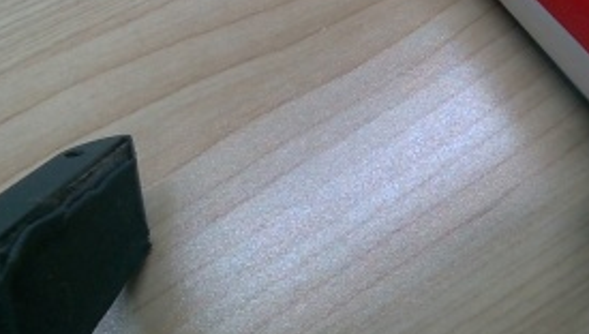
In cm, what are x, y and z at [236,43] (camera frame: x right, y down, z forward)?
(-1.4, -3.0, 11.6)

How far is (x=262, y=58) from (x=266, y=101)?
0.039 feet

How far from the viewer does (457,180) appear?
0.324ft

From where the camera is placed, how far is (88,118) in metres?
0.111

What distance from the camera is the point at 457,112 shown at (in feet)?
0.344

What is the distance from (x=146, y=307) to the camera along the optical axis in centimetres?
9.5

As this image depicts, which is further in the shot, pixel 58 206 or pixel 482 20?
pixel 482 20

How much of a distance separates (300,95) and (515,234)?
0.186ft

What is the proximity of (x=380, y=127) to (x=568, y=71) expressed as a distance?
1.69 inches

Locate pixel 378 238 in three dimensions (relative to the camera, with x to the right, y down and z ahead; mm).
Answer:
(18, 15, 96)

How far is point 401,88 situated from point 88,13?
0.081m

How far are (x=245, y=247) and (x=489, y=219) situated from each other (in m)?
0.052

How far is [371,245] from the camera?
3.75 inches

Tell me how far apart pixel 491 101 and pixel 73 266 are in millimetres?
90

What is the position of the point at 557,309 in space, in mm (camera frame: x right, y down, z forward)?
(52, 28, 87)

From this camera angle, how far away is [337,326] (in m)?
0.090

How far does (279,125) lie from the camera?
0.107 m

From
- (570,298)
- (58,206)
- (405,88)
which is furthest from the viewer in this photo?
(405,88)

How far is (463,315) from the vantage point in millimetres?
89

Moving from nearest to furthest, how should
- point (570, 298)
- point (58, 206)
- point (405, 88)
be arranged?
point (58, 206) < point (570, 298) < point (405, 88)

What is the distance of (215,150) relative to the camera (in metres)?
0.106

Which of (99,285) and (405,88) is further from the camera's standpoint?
(405,88)

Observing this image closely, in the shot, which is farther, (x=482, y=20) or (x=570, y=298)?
(x=482, y=20)
